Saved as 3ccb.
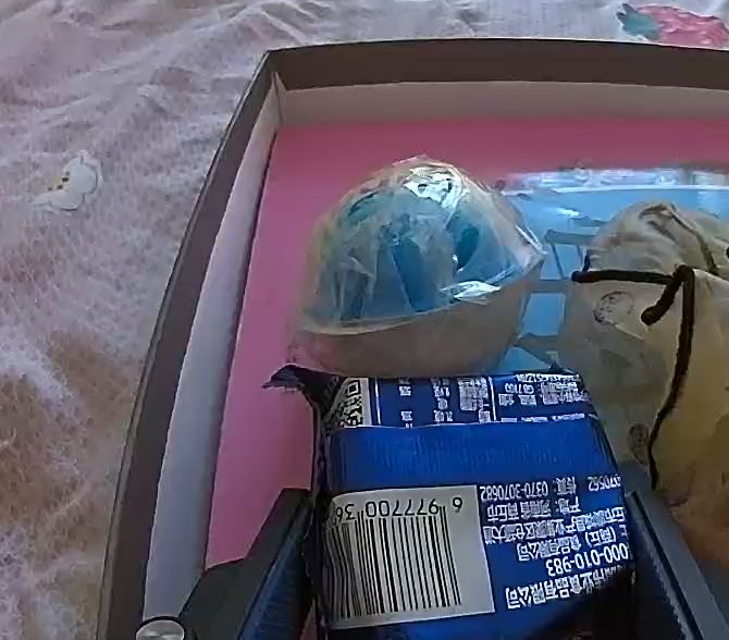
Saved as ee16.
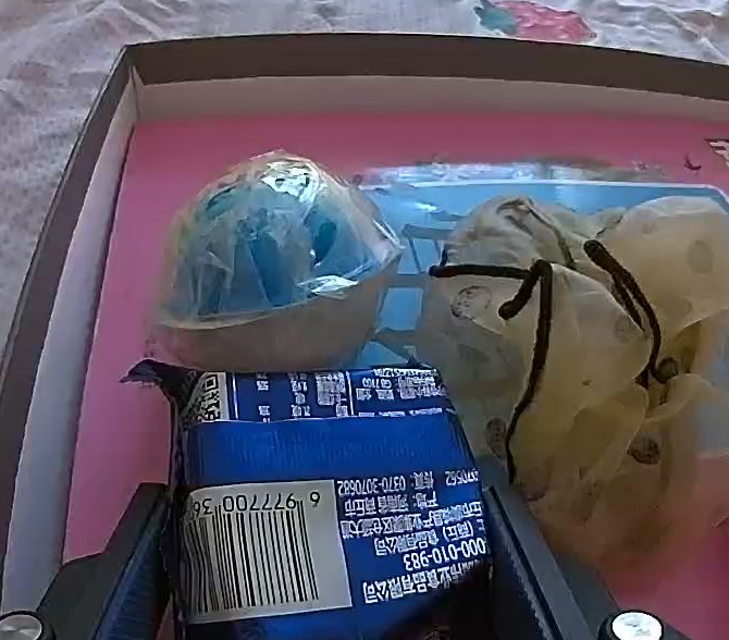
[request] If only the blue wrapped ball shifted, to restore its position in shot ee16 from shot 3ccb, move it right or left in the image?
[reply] left
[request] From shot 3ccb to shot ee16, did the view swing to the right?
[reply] yes
